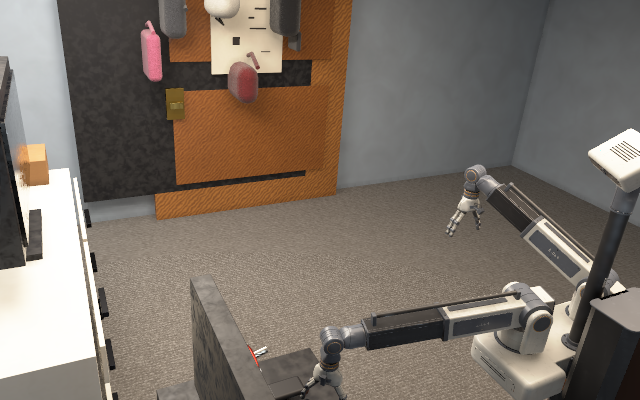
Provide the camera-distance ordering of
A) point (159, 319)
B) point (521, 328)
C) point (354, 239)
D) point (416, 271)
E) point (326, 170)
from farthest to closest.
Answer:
point (326, 170) > point (354, 239) > point (416, 271) > point (159, 319) > point (521, 328)

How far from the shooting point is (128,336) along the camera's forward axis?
3181mm

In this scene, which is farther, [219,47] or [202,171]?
[202,171]

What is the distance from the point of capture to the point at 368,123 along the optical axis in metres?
5.255

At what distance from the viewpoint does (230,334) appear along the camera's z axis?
1272mm

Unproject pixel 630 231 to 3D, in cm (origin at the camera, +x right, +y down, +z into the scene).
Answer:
(294.1, 29.8, 496.8)

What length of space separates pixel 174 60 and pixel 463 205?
2819 mm

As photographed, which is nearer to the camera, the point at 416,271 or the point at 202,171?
the point at 416,271

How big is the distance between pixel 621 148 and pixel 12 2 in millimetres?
3799

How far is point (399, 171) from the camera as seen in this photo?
18.669ft

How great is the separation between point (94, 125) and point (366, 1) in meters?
2.556

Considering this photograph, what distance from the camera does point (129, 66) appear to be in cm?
393.4

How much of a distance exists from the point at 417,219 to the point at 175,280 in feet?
7.519

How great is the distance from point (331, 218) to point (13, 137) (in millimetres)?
3131

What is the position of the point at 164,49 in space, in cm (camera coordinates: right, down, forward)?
(-118.4, -114.6, 399.4)

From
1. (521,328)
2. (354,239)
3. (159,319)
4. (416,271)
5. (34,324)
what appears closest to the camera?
(521,328)

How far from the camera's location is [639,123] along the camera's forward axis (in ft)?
16.200

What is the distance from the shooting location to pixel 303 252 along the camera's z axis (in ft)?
13.834

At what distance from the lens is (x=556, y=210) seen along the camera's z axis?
5294 millimetres

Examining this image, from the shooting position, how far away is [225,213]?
4.748m

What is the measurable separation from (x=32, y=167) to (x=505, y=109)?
4953 mm

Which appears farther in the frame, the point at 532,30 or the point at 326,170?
the point at 532,30

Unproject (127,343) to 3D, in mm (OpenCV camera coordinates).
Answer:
(-1147, 855, 3125)
